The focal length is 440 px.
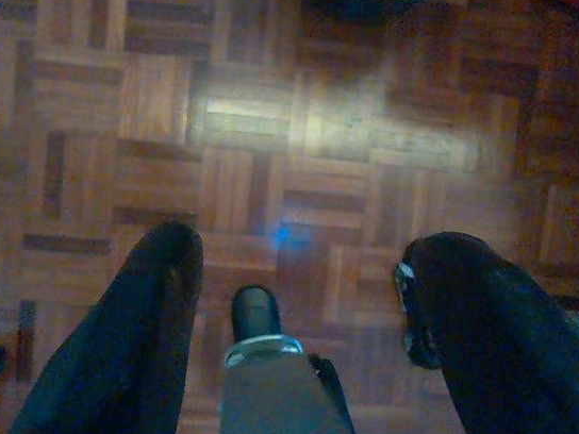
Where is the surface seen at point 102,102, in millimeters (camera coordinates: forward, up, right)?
(629, 167, -273)

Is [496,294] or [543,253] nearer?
[496,294]

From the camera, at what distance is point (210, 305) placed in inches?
26.18

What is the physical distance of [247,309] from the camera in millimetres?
633

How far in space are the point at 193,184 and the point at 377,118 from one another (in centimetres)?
29.8

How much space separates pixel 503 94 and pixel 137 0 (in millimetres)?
573

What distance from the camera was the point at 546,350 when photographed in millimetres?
63

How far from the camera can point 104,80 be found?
627mm

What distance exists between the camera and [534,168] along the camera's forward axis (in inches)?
27.57

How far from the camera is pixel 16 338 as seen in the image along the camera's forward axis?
2.084ft

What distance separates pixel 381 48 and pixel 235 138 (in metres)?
0.262

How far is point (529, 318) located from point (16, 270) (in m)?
0.719

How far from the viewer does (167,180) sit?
2.116ft

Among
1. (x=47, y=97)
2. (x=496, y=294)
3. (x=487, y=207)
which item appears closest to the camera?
(x=496, y=294)

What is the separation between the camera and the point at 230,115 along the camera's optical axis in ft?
2.129

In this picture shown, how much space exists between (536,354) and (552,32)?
2.610 feet

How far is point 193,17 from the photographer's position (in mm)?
633

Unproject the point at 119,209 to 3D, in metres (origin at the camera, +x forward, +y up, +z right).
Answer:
(0.640, 0.012, -0.253)

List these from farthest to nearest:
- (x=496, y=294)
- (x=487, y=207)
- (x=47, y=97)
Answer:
(x=487, y=207), (x=47, y=97), (x=496, y=294)

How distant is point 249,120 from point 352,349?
39.1 cm

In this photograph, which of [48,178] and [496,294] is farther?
[48,178]

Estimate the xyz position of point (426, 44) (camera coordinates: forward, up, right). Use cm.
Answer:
(67.5, 26.6, 21.0)
